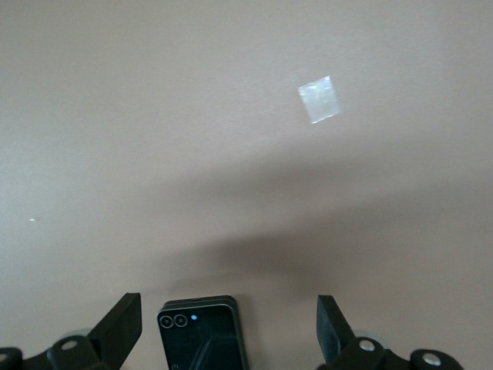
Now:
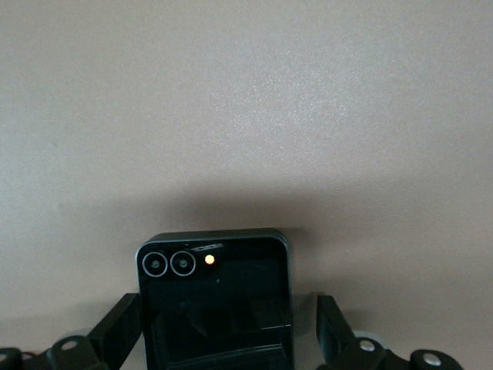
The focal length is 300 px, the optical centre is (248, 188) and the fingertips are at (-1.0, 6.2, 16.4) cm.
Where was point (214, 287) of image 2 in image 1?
[198, 331]
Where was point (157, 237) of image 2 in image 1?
[166, 305]
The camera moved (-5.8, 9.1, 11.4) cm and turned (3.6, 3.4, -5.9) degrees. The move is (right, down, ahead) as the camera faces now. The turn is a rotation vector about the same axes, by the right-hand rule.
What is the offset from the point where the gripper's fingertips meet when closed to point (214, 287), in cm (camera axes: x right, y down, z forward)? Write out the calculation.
In image 1: (198, 331)
Lens distortion: small
Without the rotation = (198, 331) rotated by (-3.6, -3.4, 5.9) degrees = (161, 350)
Disparity in y = 350 - 287 = 63 px
Pixels from centre = 350 - 188 = 162 px
Depth = (focal length * move down - pixels from centre * move ahead) / disparity = (300 * 9.1 - 162 * 11.4) / 63 = (2730 - 1846.8) / 63 = 883.2 / 63 = 14.0 cm
Right of the camera = (x - centre x) * depth / focal length = (214 - 248) * 14.0 / 300 = -1.6 cm
Down from the camera = (y - centre y) * depth / focal length = (287 - 188) * 14.0 / 300 = 4.6 cm
From the fingertips = (right, down, depth) - fingertips = (-1.6, 4.6, 14.0) - (-1.0, 6.2, 16.4) = (-0.6, -1.6, -2.4) cm
Would closing now pinch that exact spot? maybe
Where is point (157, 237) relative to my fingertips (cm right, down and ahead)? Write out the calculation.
In image 1: (166, 305)
Lens distortion: small
Without the rotation = (166, 305) rotated by (-3.6, -3.4, 5.9) degrees = (131, 319)
Disparity in y = 319 - 237 = 82 px
Pixels from centre = 319 - 188 = 131 px
Depth = (focal length * move down - pixels from centre * move ahead) / disparity = (300 * 9.1 - 131 * 11.4) / 82 = (2730 - 1493.4) / 82 = 1236.6 / 82 = 15.1 cm
Right of the camera = (x - centre x) * depth / focal length = (157 - 248) * 15.1 / 300 = -4.6 cm
Down from the camera = (y - centre y) * depth / focal length = (237 - 188) * 15.1 / 300 = 2.5 cm
From the fingertips = (right, down, depth) - fingertips = (-4.6, 2.5, 15.1) - (-1.0, 6.2, 16.4) = (-3.6, -3.7, -1.3) cm
Would closing now pinch that exact spot? no
